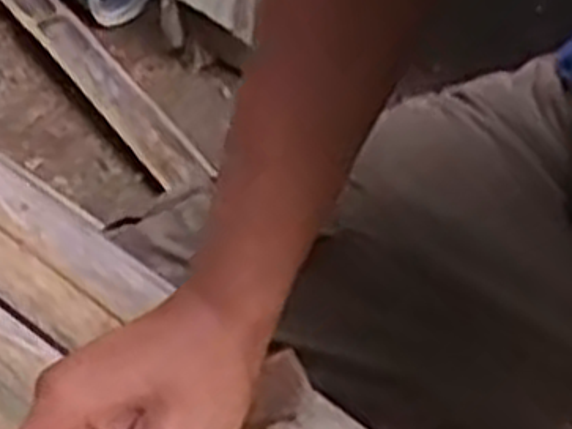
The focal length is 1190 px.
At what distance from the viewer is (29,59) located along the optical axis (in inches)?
53.23

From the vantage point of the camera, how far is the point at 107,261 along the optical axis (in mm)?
588

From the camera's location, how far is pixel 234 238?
48.7 cm

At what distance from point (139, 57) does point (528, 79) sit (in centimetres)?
79.5

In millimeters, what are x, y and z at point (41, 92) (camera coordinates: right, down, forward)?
(-274, -138, 1326)

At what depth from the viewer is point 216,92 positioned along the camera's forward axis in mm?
1350

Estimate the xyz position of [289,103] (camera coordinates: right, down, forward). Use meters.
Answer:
(0.001, -0.045, 0.489)

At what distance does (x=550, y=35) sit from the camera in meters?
1.440

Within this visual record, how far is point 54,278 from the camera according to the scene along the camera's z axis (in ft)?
1.903

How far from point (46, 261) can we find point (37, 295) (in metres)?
0.022

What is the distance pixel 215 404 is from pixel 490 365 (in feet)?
0.824

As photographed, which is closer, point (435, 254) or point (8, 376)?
point (8, 376)

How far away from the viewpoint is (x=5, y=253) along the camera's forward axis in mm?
591

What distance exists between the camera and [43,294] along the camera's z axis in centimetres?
57.5

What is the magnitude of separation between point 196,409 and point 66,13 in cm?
101.4

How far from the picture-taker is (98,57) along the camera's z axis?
1.343 meters

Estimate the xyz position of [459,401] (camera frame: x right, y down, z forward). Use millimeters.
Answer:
(96, 105, 679)

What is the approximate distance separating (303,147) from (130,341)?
107 millimetres

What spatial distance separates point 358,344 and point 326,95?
20.4 centimetres
